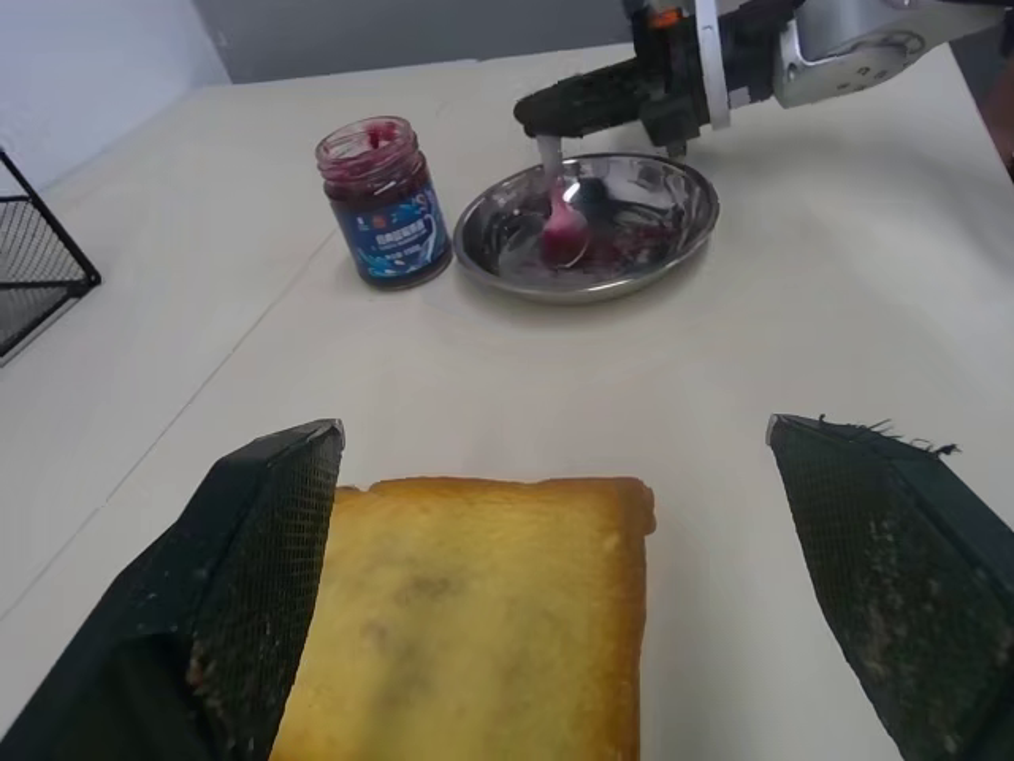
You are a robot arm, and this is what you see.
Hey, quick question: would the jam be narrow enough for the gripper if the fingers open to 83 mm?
yes

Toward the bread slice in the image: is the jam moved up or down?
down

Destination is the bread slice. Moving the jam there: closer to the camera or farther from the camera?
closer

